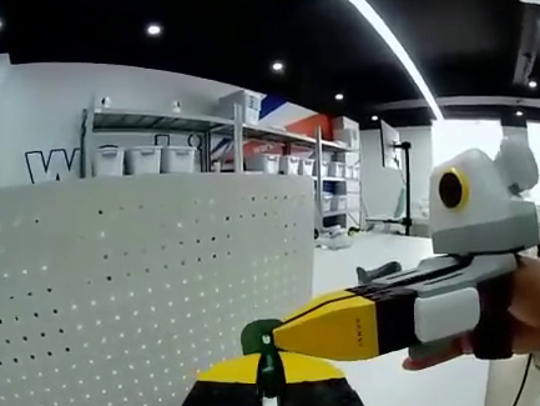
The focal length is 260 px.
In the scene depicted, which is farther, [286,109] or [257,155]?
[286,109]

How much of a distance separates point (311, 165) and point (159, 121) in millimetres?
2229

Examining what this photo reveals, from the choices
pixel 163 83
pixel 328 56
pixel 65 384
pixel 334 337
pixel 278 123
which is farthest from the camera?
pixel 278 123

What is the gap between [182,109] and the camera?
287.4 centimetres

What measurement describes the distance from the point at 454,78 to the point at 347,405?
487.5 cm

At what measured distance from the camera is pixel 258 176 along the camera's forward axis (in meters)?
0.42

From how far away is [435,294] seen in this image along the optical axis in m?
0.09

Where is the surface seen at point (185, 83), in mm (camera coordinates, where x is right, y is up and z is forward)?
(-1017, 1485, 2880)

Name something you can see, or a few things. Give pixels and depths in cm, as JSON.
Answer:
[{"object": "white tabletop", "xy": [420, 394], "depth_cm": 31.8}, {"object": "white perforated mounting plate", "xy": [109, 299], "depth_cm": 25.3}]

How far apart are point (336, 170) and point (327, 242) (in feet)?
9.41

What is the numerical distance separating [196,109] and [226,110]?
1.237ft

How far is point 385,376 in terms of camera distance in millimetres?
389

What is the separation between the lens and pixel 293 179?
48.9cm

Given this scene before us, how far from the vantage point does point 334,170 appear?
164.40 inches

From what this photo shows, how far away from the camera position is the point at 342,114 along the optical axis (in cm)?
502.5

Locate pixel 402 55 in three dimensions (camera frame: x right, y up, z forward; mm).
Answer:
(1451, 1667, 2329)

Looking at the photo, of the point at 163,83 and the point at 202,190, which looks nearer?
the point at 202,190

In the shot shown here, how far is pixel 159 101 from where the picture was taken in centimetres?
264.9
